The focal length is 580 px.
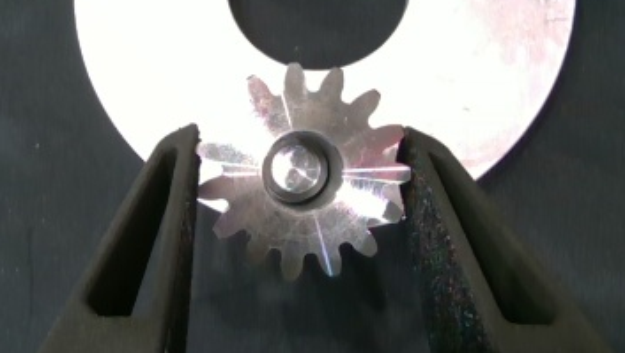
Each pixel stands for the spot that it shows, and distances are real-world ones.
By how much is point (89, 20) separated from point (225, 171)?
0.07m

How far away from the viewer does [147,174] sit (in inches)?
3.85

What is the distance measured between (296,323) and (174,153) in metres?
0.07

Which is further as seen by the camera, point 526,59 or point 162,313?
point 526,59

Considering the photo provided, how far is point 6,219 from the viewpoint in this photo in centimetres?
15.6

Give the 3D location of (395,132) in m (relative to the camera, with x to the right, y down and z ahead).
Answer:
(0.016, -0.009, 0.116)

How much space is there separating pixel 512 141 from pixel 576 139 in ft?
0.07

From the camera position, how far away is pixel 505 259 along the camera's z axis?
9.2 cm

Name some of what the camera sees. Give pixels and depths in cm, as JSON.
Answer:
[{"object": "gear", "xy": [301, 190], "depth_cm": 11.6}]

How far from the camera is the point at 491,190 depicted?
0.16 m

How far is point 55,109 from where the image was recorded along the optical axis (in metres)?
0.16

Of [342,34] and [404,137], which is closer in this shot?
[404,137]

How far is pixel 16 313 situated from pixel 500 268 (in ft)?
0.43

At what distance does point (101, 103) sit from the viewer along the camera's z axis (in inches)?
6.23

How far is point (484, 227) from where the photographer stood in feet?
0.32

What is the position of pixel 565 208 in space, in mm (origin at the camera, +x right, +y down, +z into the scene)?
(68, 9, 164)

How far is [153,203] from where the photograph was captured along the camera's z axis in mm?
96

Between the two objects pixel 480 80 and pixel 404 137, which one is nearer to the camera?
pixel 404 137
